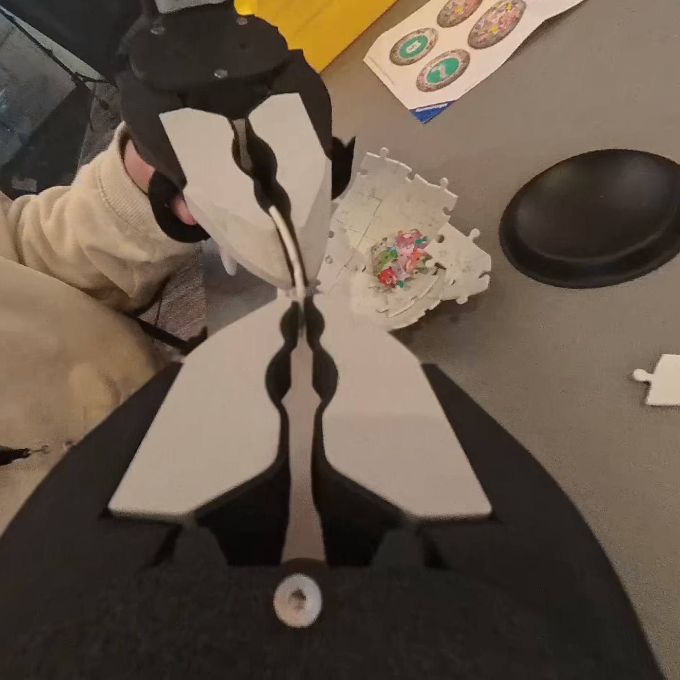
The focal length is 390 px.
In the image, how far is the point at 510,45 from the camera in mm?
315

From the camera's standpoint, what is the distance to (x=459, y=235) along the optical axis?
0.254 metres

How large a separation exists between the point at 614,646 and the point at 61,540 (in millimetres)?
76

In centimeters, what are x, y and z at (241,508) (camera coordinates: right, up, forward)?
(-1.7, -2.9, 6.7)

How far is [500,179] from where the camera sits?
10.90 inches

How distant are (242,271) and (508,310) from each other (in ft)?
0.797

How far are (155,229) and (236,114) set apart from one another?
0.538ft

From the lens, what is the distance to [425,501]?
0.067 metres

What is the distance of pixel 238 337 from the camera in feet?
0.333

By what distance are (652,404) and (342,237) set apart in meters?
0.204

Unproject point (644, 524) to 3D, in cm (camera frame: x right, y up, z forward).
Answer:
(12.5, -7.7, 18.0)

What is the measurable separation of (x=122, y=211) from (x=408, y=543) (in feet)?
1.080

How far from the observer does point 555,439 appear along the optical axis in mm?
206

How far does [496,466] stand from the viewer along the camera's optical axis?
0.075 meters

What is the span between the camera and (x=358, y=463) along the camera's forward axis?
0.238 ft

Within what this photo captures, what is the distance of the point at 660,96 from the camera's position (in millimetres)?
247

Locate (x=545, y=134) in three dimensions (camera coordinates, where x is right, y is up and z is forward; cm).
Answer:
(13.5, 13.9, 27.3)

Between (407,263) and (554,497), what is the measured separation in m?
0.216
